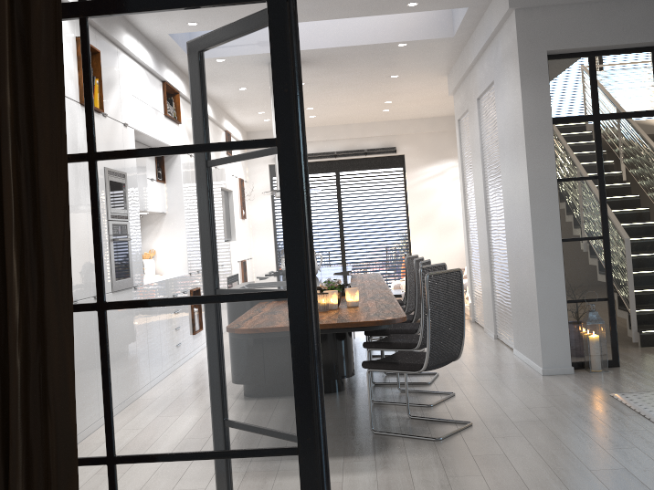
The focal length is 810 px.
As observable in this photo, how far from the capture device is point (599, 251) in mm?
7009

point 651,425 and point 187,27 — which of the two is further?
point 651,425

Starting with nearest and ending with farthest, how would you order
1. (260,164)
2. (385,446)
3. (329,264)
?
1. (260,164)
2. (385,446)
3. (329,264)

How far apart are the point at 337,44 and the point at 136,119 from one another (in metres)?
6.42

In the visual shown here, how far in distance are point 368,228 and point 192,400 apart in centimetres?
1279

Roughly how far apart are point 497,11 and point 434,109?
694 cm

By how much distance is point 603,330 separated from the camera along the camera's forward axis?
6814mm

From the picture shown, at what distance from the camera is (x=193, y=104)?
272 cm

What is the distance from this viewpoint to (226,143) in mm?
2717

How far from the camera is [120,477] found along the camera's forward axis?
275cm

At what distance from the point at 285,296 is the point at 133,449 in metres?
0.73

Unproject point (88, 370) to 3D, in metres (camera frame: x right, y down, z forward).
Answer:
(-0.82, 0.43, 2.75)

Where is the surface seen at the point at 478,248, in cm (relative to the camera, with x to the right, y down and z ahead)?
(186, 4, 1008)

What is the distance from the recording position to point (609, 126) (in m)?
11.3

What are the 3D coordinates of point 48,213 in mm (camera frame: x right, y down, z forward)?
(-820, -91, 2356)

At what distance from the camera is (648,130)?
1243 centimetres

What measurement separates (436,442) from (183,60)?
10.1 ft

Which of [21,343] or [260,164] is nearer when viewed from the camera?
[21,343]

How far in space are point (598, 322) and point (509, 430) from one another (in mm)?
2088

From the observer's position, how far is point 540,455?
4.54m

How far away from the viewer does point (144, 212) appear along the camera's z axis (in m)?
2.74

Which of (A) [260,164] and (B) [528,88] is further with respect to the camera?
(B) [528,88]

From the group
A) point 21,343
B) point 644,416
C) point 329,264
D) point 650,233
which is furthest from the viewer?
point 329,264
